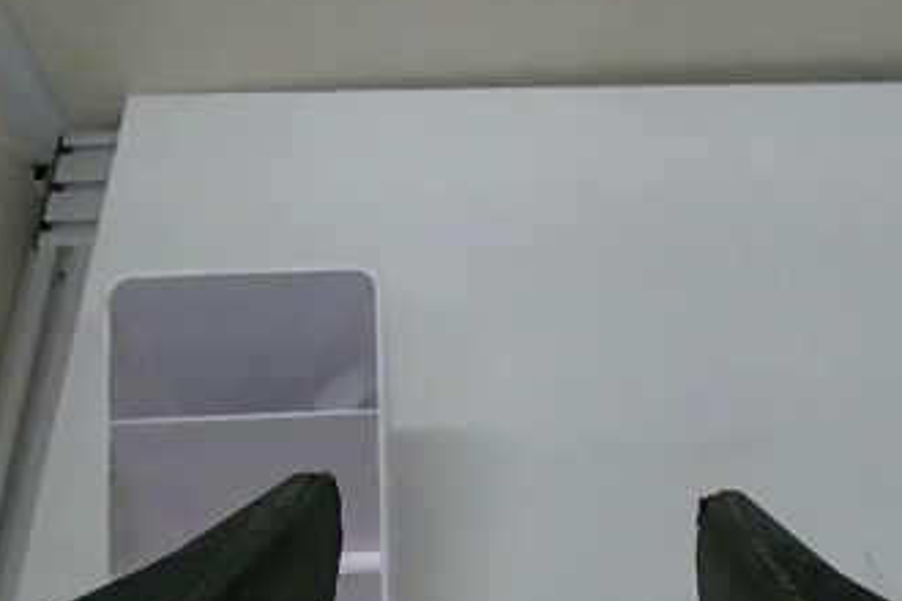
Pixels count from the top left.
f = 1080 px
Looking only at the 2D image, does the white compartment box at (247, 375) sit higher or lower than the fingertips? higher
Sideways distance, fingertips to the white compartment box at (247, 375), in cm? 11.5 cm to the left
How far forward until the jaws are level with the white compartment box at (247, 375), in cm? 18.5 cm
